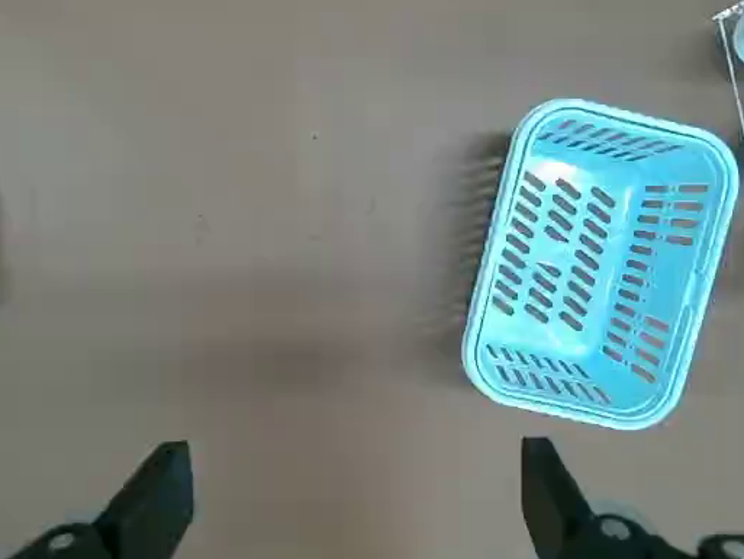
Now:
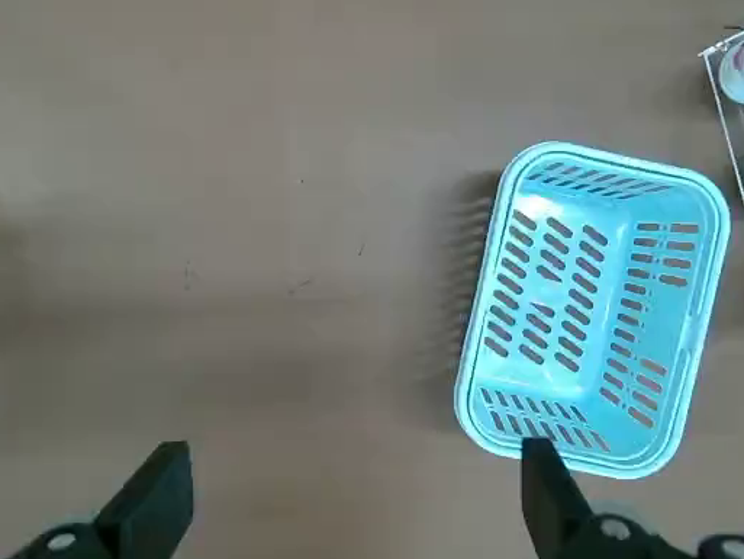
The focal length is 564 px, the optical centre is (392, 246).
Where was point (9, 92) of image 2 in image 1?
[21, 43]
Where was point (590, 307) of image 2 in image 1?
[596, 267]
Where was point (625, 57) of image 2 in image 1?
[639, 18]
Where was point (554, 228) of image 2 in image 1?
[563, 189]
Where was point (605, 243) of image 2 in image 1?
[613, 205]
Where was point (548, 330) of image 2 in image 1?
[554, 289]
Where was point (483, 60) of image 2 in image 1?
[497, 18]
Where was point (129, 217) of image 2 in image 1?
[142, 171]
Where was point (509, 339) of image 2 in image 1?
[516, 298]
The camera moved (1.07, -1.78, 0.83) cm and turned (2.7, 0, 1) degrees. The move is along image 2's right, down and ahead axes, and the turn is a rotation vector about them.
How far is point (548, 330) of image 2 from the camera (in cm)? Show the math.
Match in image 1: (554, 289)
Lens distortion: small
Without the rotation = (554, 289) rotated by (-2.7, 0, -1) degrees = (556, 313)
Disparity in y = 313 - 330 = -17 px
Pixels from centre = 313 - 246 = 67 px
Depth = (focal length * move down - pixels from centre * move ahead) / disparity = (564 * (-1.78) - 67 * 0.83) / (-17) = (-1003.92 - 55.61) / (-17) = -1059.53 / (-17) = 62.3 cm
